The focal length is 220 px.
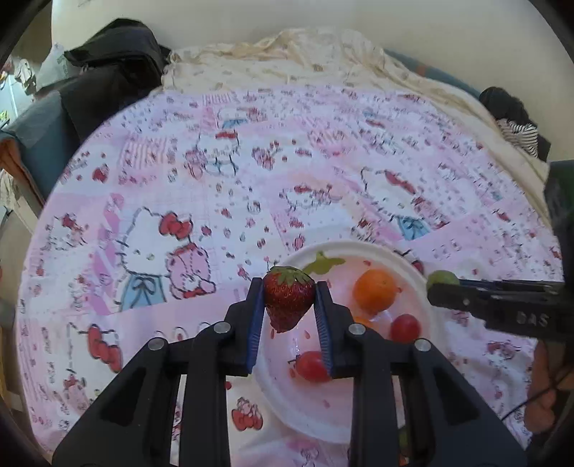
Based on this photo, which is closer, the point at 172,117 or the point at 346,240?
the point at 346,240

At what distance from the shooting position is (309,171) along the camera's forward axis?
0.318 meters

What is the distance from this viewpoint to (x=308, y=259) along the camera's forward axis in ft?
0.713

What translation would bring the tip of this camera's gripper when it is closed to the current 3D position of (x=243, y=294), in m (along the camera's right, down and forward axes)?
(-0.040, 0.021, 0.057)

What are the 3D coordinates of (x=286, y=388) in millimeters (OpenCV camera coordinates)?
(-1, 129, 147)

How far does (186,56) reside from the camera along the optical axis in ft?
2.717

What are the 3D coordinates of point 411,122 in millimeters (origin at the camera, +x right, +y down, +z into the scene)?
(350, -309, 505)

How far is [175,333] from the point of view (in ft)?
0.509

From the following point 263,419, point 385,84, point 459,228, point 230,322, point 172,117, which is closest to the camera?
point 230,322

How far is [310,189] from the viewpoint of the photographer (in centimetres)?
29.4

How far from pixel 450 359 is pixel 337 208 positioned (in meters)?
0.228

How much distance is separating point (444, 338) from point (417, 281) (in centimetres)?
7.4

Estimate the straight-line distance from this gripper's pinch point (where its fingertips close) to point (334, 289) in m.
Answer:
0.104

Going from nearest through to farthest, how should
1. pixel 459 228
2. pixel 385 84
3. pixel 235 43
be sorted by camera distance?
pixel 459 228 → pixel 385 84 → pixel 235 43

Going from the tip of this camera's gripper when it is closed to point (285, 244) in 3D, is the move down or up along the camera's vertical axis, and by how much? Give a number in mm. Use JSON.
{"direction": "up", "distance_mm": 21}

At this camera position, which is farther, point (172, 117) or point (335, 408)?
point (172, 117)

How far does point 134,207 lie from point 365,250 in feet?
0.928

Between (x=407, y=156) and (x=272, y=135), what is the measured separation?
260 mm

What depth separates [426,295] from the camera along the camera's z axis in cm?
20.0

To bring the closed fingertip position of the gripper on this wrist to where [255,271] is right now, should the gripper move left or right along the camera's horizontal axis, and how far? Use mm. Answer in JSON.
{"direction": "left", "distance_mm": 31}

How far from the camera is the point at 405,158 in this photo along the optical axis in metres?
0.366

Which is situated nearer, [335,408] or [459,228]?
[335,408]

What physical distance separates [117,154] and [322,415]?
421 mm

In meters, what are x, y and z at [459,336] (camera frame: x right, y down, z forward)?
(0.201, 0.124, 0.179)

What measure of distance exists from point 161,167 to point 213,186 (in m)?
0.095

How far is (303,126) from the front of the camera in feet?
1.299

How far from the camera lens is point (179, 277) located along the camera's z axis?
18.2 centimetres
